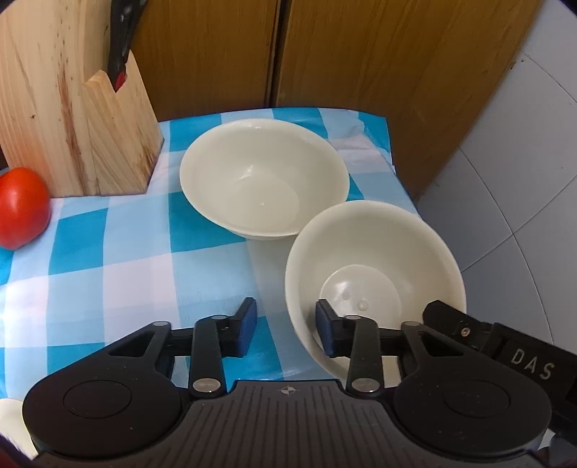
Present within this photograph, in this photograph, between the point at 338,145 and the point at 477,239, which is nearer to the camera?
the point at 338,145

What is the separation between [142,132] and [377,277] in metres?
0.22

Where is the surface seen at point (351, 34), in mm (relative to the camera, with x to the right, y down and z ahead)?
(64, -213, 207)

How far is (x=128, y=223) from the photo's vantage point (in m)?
0.18

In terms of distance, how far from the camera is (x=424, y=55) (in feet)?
0.78

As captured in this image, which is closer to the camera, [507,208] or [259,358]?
[259,358]

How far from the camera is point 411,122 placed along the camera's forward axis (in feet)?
1.13

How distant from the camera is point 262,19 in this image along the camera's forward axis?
18.4 cm

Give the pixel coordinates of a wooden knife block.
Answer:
(72, 119)

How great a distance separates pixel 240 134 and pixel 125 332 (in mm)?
167

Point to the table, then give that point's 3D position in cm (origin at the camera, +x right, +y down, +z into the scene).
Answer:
[119, 273], at (-11.9, 2.1, 16.4)

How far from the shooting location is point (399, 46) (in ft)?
0.74

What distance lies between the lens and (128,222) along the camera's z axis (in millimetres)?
186

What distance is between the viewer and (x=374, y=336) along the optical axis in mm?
86

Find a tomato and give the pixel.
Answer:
(21, 208)

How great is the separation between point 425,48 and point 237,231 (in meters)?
0.31

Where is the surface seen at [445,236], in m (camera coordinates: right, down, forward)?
(0.339, -0.015, 0.509)

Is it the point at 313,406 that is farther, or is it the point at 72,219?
the point at 72,219

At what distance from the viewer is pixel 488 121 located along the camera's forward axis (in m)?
0.34

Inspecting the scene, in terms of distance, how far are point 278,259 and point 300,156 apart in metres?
0.08
